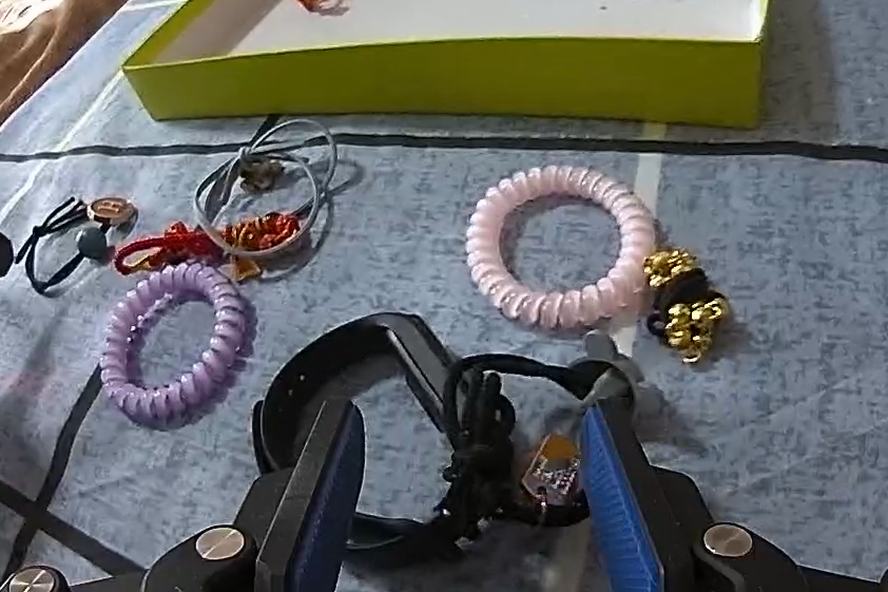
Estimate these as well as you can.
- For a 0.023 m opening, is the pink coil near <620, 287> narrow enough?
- no
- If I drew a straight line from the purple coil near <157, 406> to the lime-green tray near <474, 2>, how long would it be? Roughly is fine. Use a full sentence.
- The actual distance between the purple coil near <157, 406> and the lime-green tray near <474, 2> is close to 0.21 m.
